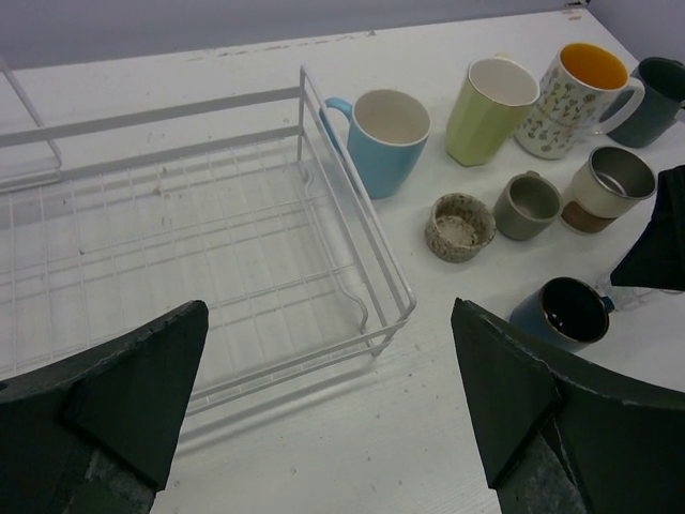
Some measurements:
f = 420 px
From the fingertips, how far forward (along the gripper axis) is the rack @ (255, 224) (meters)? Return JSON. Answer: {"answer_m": 0.254}
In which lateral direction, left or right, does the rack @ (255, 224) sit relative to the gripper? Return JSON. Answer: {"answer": "left"}
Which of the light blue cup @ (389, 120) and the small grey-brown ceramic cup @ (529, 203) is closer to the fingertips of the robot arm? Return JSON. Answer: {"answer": "light blue cup"}
